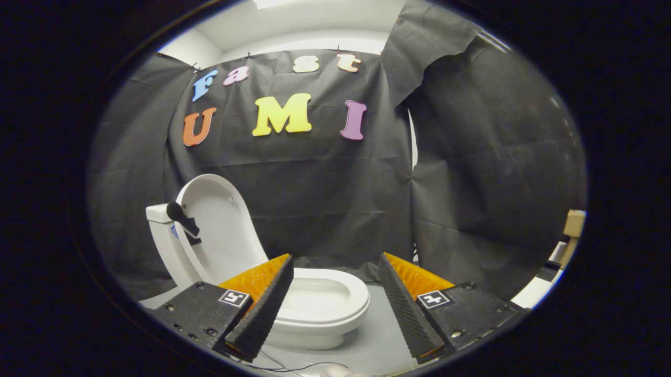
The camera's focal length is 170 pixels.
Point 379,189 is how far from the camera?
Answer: ~1062mm
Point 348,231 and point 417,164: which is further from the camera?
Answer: point 348,231
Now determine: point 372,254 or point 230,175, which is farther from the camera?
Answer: point 372,254
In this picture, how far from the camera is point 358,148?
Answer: ~1052mm
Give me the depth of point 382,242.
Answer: ~1090mm
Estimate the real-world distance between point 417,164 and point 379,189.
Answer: ~306mm
